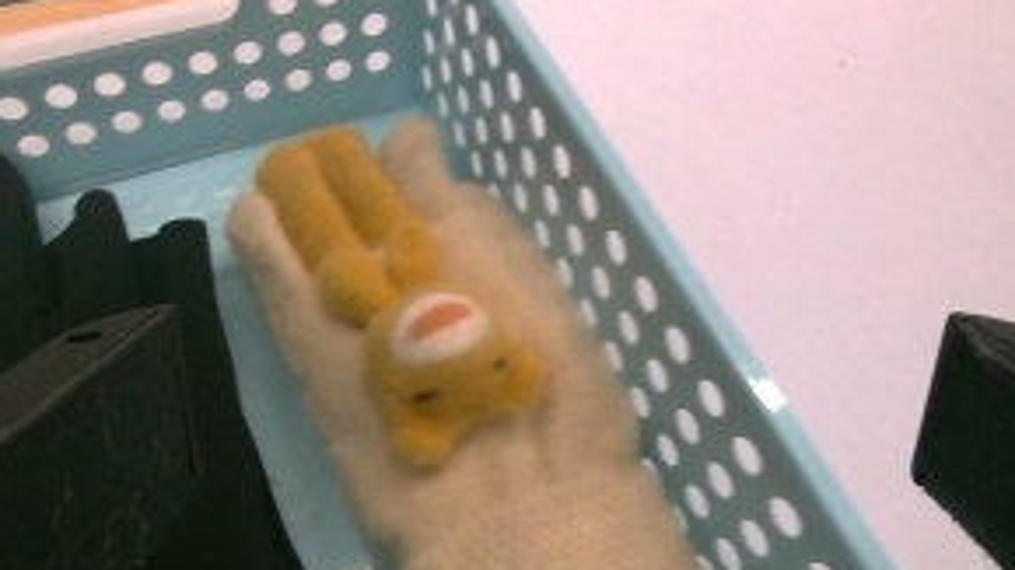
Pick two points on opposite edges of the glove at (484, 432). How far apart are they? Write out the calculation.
Physical size ≈ 7.3 cm
Edge pixels: (351, 493), (612, 375)
Size in pixels = √((612 - 351)² + (493 - 375)²) = 286 px
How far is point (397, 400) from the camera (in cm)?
17.9
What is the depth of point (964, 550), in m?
0.235
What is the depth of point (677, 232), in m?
0.281
